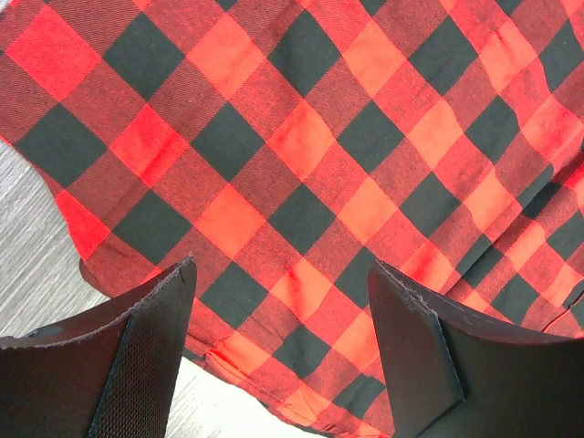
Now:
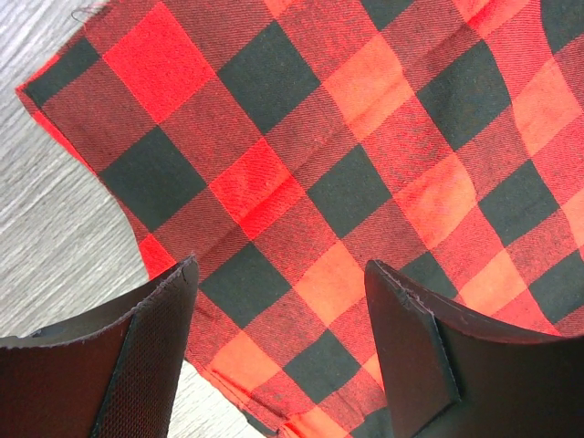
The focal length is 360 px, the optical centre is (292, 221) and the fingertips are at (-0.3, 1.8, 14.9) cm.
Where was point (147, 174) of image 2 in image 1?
[55, 142]
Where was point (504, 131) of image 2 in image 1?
[342, 79]
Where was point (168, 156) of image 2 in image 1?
[71, 127]
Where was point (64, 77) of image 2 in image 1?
out of view
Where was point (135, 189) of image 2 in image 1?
[46, 154]
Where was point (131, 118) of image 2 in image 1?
[36, 98]
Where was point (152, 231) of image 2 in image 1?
[66, 187]
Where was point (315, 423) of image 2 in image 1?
[238, 348]
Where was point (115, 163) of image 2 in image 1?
[27, 135]
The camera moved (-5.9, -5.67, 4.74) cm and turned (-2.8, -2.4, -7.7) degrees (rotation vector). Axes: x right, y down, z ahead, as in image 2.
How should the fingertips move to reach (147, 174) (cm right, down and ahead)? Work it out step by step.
In image 1: (55, 142)
Lens distortion: small
Without the rotation = (55, 142) rotated by (2.8, 2.4, 7.7) degrees = (86, 96)
Shift in y = 96 − 174 = -78 px
Pixels from centre = 96 − 221 = -125 px
Depth = (focal length × move down − pixels from centre × move ahead) / shift = (360 × (-5.67) − (-125) × 4.74) / (-78) = (-2041.2 − (-592.5)) / (-78) = -1448.7 / (-78) = 18.6 cm
Right of the camera = (x − centre x) × depth / focal length = (147 − 292) × 18.6 / 360 = -7.5 cm
Down from the camera = (y − centre y) × depth / focal length = (174 − 221) × 18.6 / 360 = -2.4 cm
From the fingertips = (right, down, depth) − fingertips = (-7.5, -2.4, 18.6) − (-0.3, 1.8, 14.9) = (-7.2, -4.2, 3.7) cm
Between the fingers? no
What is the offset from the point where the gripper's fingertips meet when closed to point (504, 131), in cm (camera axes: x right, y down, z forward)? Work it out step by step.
In image 1: (342, 79)
Lens distortion: small
Without the rotation = (342, 79) rotated by (2.8, 2.4, 7.7) degrees = (379, 66)
Shift in x = 379 − 504 = -125 px
Pixels from centre = 379 − 292 = 87 px
Depth = (focal length × move right − pixels from centre × move ahead) / shift = (360 × (-5.9) − 87 × 4.74) / (-125) = (-2124 − 412.38) / (-125) = -2536.38 / (-125) = 20.3 cm
Right of the camera = (x − centre x) × depth / focal length = (504 − 292) × 20.3 / 360 = 12.0 cm
Down from the camera = (y − centre y) × depth / focal length = (131 − 221) × 20.3 / 360 = -5.1 cm
From the fingertips = (right, down, depth) − fingertips = (12.0, -5.1, 20.3) − (-0.3, 1.8, 14.9) = (12.3, -6.9, 5.4) cm
Between the fingers? no
